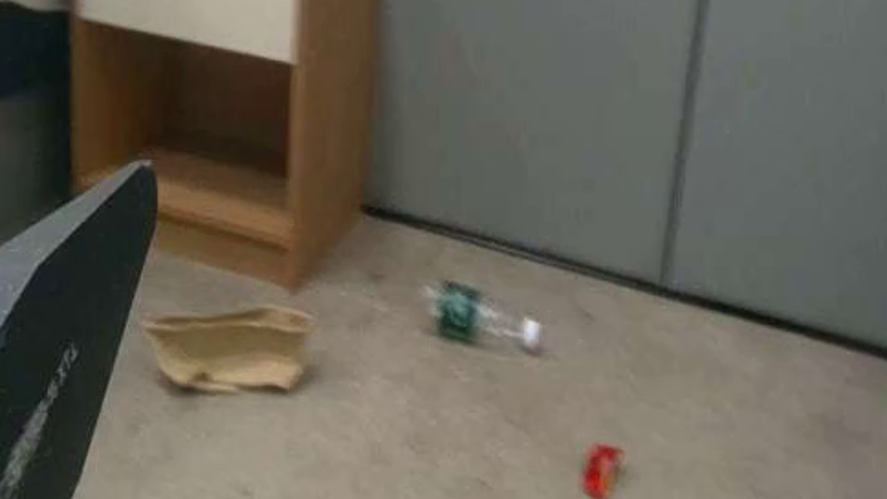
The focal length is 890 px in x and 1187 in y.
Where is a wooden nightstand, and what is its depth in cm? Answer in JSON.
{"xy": [222, 4], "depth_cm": 133.6}
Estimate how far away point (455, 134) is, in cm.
157.7
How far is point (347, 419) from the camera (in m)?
1.137
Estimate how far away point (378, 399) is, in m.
1.184
